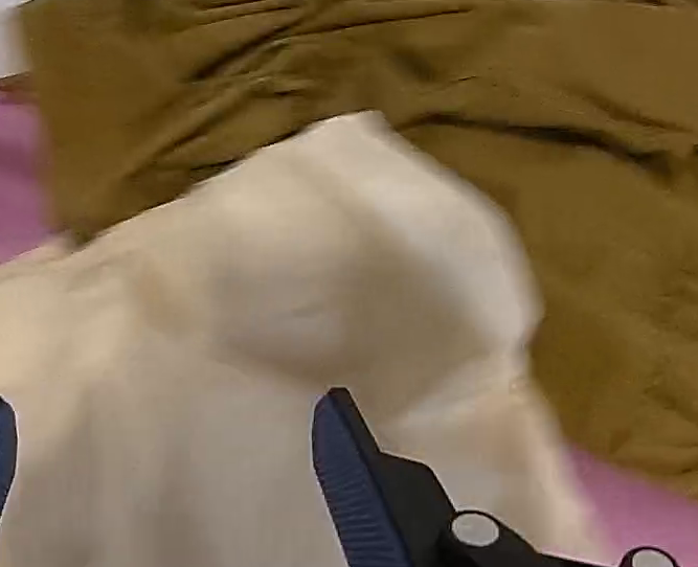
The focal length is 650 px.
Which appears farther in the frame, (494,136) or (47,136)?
(47,136)

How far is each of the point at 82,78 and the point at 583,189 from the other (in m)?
0.26

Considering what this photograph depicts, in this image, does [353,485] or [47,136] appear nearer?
[353,485]

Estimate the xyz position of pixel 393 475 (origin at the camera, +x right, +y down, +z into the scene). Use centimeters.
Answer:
(0.8, 2.8, 9.3)

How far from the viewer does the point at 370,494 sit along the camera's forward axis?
0.09 meters

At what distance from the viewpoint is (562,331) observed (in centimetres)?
19.6

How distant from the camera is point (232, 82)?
0.29 meters

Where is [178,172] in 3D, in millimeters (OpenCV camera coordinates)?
(-83, -55, 308)

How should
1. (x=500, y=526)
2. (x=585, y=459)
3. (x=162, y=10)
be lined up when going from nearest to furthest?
1. (x=500, y=526)
2. (x=585, y=459)
3. (x=162, y=10)

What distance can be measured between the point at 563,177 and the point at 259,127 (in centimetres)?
14.1

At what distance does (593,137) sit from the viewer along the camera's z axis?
0.766 feet

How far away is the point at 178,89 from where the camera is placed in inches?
12.09

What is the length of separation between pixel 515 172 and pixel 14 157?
337mm

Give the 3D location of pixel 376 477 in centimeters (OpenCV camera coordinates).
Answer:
(0.5, 2.8, 9.2)

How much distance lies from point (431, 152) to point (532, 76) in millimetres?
52

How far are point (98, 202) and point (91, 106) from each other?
55 mm

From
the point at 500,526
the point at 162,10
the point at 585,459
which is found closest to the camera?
the point at 500,526

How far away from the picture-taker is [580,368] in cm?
19.4

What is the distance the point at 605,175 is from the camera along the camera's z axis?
22.4 cm

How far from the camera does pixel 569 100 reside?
23.5 centimetres

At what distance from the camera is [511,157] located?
231 millimetres

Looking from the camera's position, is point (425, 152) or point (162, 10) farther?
point (162, 10)

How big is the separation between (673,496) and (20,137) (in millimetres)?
418
